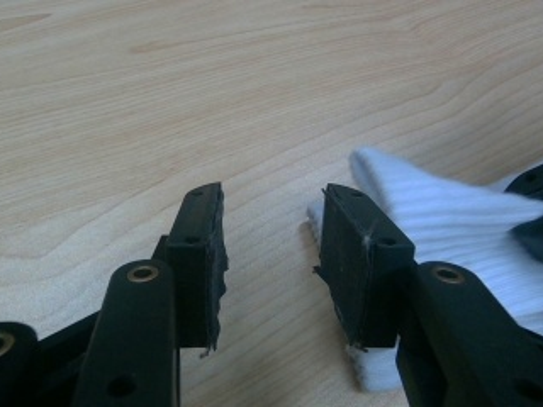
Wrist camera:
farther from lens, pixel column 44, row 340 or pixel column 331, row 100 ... Pixel column 331, row 100
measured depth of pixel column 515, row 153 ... 19.5 cm
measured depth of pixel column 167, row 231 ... 14.9 cm
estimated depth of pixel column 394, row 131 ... 19.4 cm
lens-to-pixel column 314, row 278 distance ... 14.7 cm
